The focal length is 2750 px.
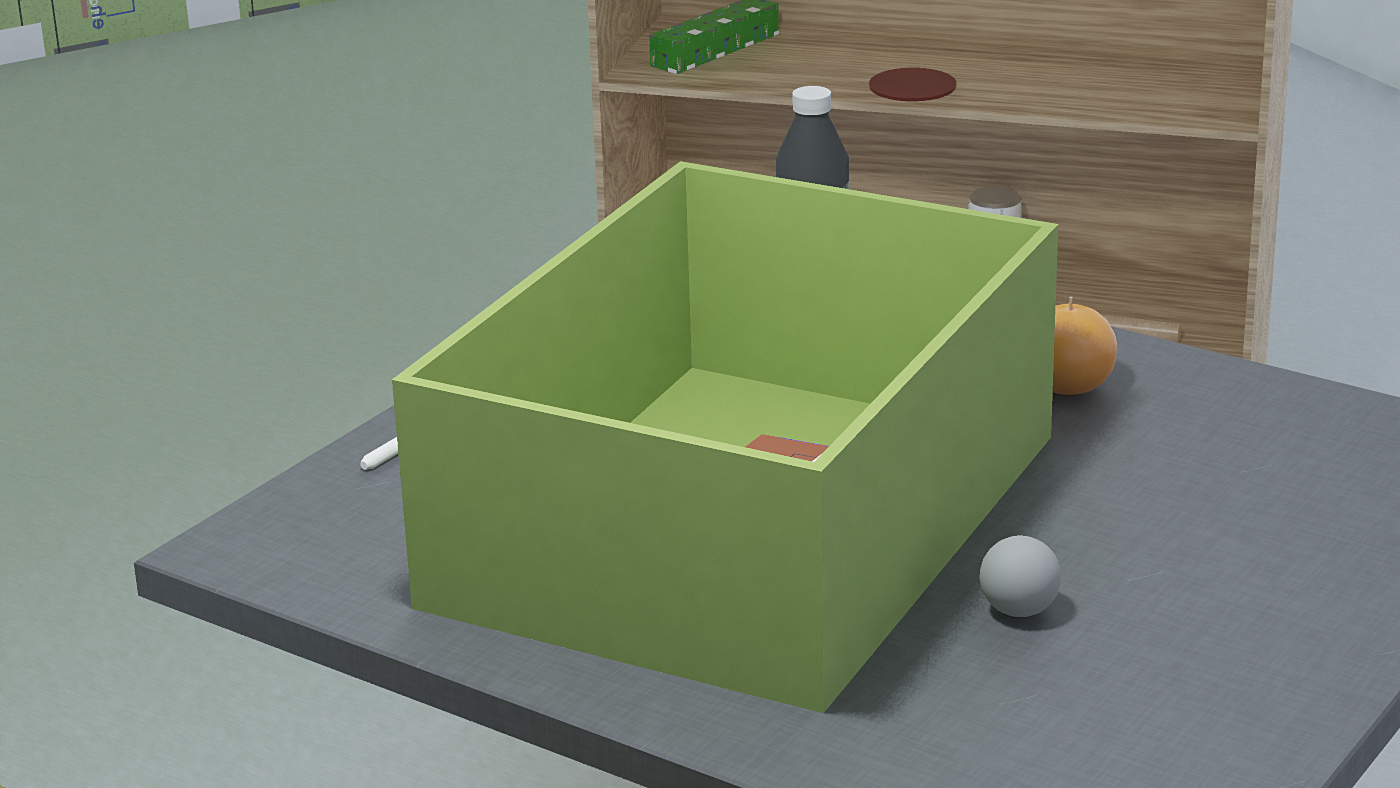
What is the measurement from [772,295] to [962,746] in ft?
1.655

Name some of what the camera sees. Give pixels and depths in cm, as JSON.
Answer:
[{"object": "ball", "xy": [1020, 576], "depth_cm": 176.0}]

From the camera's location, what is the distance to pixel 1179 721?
167.9cm

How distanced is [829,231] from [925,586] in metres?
0.317

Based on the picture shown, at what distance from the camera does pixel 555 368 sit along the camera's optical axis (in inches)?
75.72

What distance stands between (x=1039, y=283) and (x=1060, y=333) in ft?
0.401

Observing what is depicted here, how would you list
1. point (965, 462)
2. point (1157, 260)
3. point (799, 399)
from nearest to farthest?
point (965, 462) → point (799, 399) → point (1157, 260)

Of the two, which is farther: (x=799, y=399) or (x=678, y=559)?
(x=799, y=399)

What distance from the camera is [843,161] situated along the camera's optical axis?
7.096ft

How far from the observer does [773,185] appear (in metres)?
2.022

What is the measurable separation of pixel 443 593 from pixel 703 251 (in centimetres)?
40.0

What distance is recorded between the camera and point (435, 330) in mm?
4163

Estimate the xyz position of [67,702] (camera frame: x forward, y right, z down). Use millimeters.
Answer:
(3269, -753, 367)

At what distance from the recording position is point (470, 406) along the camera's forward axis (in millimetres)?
1725

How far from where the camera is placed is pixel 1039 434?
78.25 inches

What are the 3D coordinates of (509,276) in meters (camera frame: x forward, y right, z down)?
(4.333, -0.300, -0.185)

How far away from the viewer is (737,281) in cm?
207.2

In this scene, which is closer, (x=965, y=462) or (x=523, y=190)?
(x=965, y=462)
